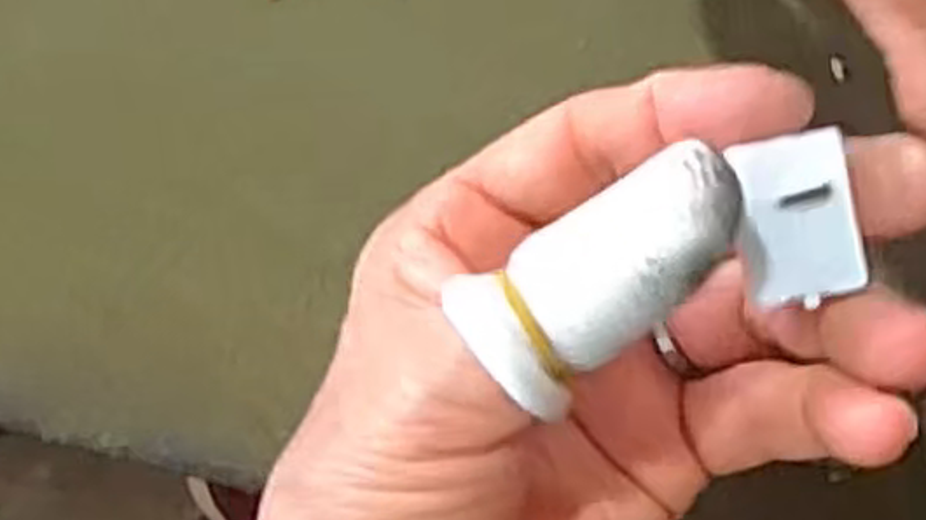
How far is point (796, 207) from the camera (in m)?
0.196
